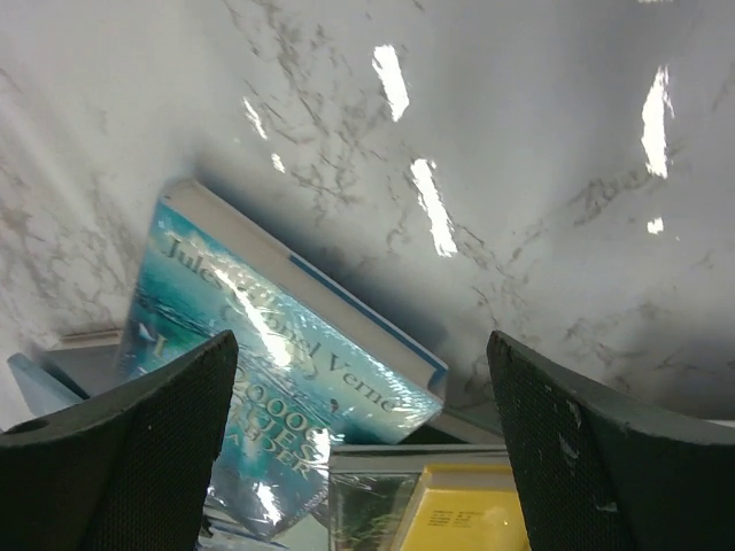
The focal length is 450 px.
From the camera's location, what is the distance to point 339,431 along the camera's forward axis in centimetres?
22.2

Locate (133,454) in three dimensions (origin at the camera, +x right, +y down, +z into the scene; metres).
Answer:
(-0.043, 0.033, 0.083)

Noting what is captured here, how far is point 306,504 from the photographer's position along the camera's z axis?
0.271m

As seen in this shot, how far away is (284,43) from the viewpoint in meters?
0.162

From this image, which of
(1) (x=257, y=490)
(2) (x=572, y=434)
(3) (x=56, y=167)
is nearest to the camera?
(2) (x=572, y=434)

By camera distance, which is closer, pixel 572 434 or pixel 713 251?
pixel 572 434

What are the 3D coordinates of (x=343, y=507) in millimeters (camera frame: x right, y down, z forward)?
(-11, 117, 225)

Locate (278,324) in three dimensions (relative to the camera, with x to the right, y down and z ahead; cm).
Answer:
(-3.8, 2.1, 19.9)

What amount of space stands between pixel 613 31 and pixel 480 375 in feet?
0.518

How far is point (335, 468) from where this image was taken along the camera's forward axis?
20.4 cm

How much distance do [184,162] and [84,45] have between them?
0.062m

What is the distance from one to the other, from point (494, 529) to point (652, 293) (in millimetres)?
131

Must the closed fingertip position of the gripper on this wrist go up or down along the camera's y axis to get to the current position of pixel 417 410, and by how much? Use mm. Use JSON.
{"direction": "down", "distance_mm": 38}

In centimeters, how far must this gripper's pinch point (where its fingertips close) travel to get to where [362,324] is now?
4.8

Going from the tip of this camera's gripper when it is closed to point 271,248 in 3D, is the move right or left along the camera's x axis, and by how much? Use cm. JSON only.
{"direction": "left", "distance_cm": 4.0}

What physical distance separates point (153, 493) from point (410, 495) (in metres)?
0.147

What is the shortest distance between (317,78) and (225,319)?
11.4cm

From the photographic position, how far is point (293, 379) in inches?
8.44

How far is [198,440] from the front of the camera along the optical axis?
114 millimetres

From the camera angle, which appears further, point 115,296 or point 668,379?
point 115,296

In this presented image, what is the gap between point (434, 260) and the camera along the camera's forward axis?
7.72 inches

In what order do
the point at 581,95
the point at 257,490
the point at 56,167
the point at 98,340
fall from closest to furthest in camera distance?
the point at 581,95 → the point at 56,167 → the point at 257,490 → the point at 98,340

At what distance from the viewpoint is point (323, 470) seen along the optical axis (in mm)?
244

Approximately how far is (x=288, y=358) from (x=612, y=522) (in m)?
0.155

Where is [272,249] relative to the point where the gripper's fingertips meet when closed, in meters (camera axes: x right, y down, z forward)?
(-0.040, -0.033, 0.053)

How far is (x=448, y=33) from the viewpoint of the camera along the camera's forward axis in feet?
0.466

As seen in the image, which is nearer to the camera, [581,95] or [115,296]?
[581,95]
